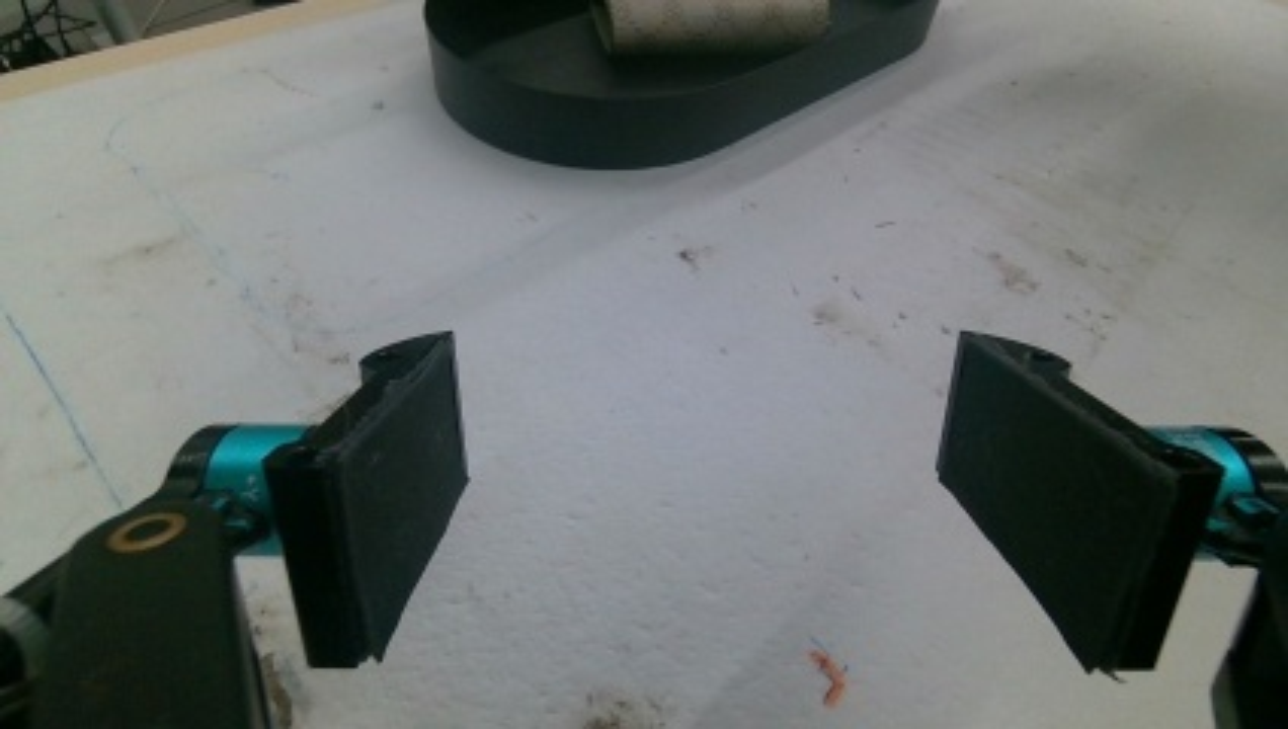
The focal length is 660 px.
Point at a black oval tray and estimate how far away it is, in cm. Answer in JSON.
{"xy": [575, 107], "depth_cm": 23.9}
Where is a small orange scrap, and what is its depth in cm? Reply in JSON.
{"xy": [830, 669], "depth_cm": 14.2}
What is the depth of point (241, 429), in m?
0.081
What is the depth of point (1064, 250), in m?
0.247
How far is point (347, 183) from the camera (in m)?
0.243
